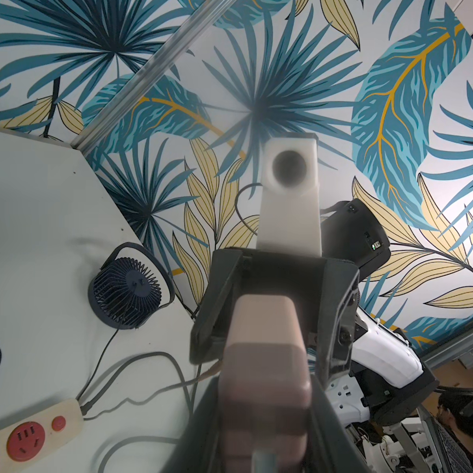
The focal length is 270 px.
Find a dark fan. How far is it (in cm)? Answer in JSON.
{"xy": [124, 289], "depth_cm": 51.2}
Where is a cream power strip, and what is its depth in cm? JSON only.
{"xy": [6, 452], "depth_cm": 28.6}
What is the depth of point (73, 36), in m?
0.541
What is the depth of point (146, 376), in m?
0.519
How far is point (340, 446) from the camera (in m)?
0.063
